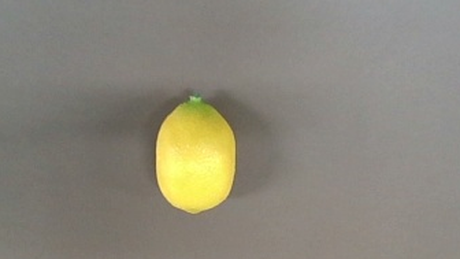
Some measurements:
Q1. The lemon less wide than 3 in?
A1. Yes.

Q2. How long is the lemon please? Report lengths in inches. Round it. Reply in plain English.
A2. Best guess, 3 in.

Q3. I want to know how far the lemon is from the camera. Report lengths in inches. Round it. Reply in plain English.
A3. Around 15 in.

